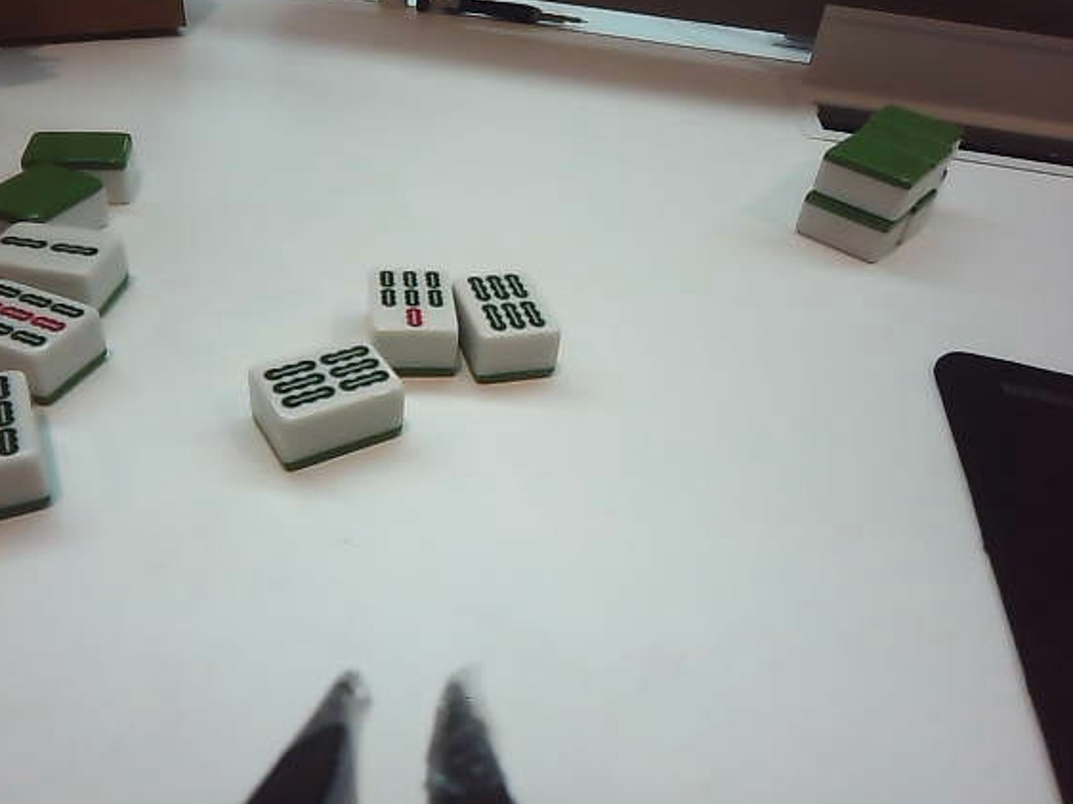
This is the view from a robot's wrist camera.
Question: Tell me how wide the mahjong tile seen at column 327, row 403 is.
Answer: 0.051 metres

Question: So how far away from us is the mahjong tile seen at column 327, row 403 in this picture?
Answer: 0.288 metres

